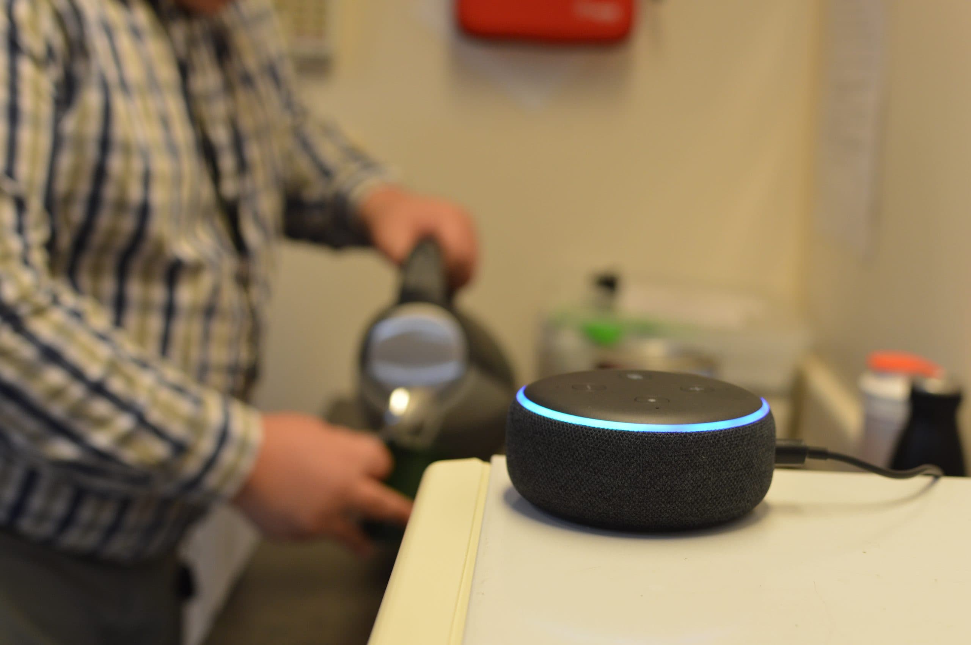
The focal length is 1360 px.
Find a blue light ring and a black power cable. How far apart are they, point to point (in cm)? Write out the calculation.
Blue light ring: pixel (642, 425), depth ≈ 50.4 cm
Black power cable: pixel (819, 453), depth ≈ 56.0 cm
Difference in the image plane ≈ 8.1 cm
Depth difference = 56.0 − 50.4 = 5.6 cm
Total distance = √(difference in the image plane² + depth difference²) = √(8.1² + 5.6²) = 9.8 cm
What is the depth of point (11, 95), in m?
0.706
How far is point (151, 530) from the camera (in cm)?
82.8
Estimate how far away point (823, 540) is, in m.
0.507
